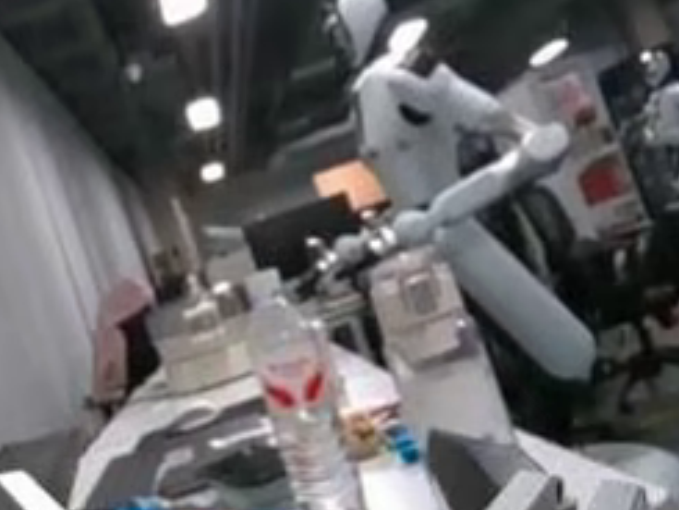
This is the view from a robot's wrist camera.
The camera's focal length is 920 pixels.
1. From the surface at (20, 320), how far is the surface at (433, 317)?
Approximately 398.1 centimeters.
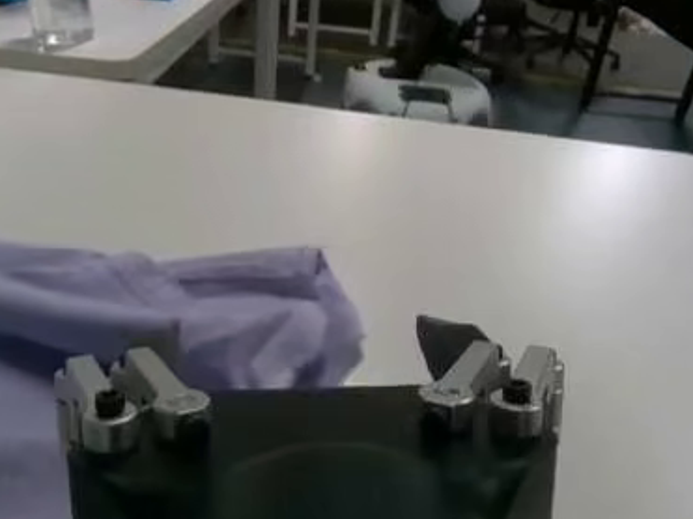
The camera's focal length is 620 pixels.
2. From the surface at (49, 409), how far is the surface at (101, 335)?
Approximately 4.0 centimeters.
